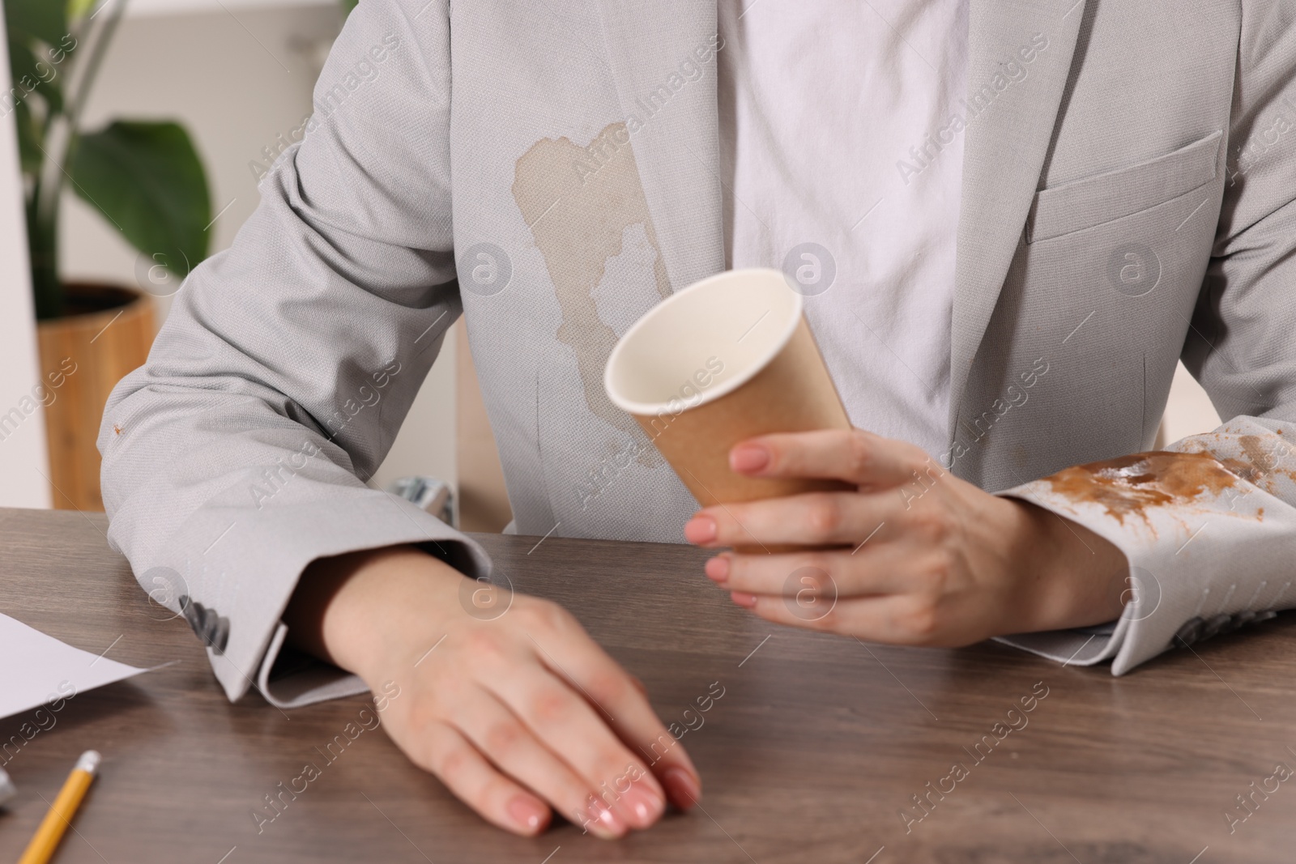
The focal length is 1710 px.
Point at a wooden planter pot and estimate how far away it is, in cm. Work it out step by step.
Pixel: (88, 378)
Opposite edges: (60, 508), (107, 285)
Size in the image = √((107 - 60)² + (508 - 285)²) = 228 px
True size ≈ 22.1 cm
Distance = focal length · true size / size in the image = 1710 · 22.1 / 228 = 165.8 cm
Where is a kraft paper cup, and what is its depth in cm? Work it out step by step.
Pixel: (725, 381)
Opposite edges: (684, 291), (758, 550)
Size in the image = √((758 - 684)² + (550 - 291)²) = 269 px
True size ≈ 9.1 cm
Distance = focal length · true size / size in the image = 1710 · 9.1 / 269 = 57.8 cm
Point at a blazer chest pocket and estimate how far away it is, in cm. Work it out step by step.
Pixel: (1123, 189)
Opposite edges: (1027, 226), (1218, 155)
Size in the image = √((1218 - 1027)² + (226 - 155)²) = 204 px
True size ≈ 9.5 cm
Distance = focal length · true size / size in the image = 1710 · 9.5 / 204 = 79.6 cm
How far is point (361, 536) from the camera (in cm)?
63.0
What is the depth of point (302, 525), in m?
0.632
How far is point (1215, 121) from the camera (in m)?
0.799
